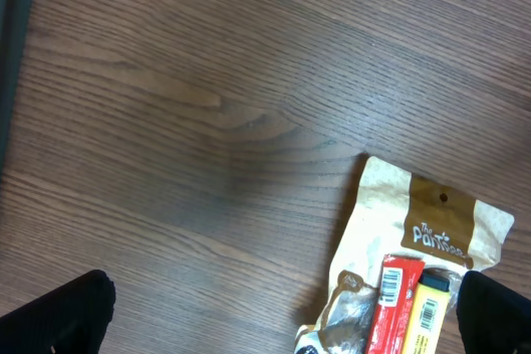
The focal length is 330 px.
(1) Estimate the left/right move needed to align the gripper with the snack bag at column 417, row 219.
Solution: Something like 11 centimeters right.
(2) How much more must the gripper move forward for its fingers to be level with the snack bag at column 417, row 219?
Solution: 15 centimeters or so.
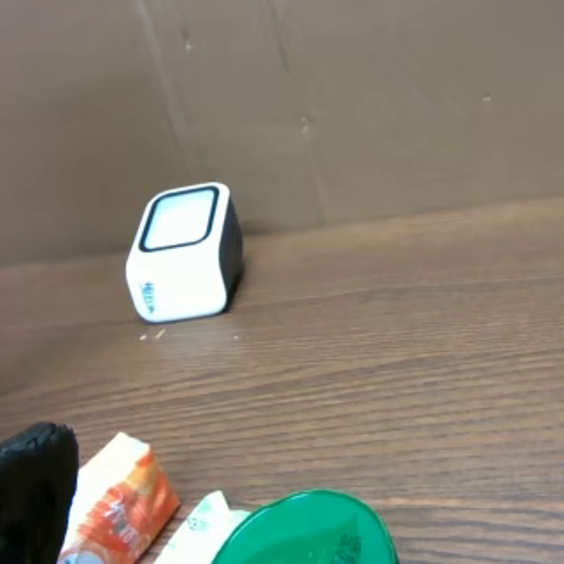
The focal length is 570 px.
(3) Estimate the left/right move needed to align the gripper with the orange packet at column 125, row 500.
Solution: Something like 12 centimeters left.
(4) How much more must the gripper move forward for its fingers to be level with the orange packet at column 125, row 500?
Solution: 14 centimeters or so.
